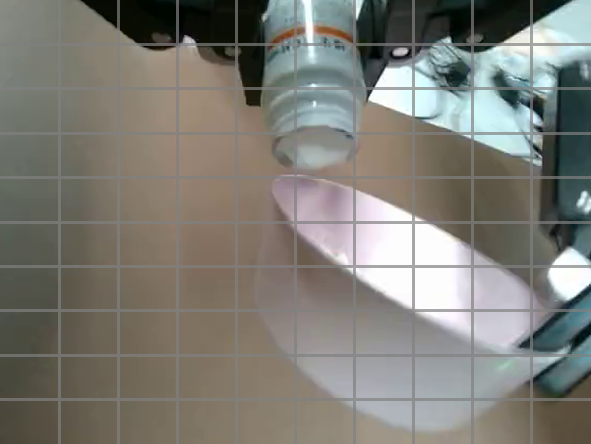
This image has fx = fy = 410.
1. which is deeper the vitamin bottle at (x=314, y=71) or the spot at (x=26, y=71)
the spot at (x=26, y=71)
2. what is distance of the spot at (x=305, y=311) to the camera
about 11.5 centimetres
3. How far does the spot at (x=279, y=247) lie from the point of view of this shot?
about 12.4 centimetres
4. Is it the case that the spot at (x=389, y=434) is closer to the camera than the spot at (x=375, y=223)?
no
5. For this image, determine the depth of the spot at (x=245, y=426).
about 29.8 centimetres
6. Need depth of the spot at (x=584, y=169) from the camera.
about 12.2 centimetres
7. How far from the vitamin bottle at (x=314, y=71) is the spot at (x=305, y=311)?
about 6.8 centimetres
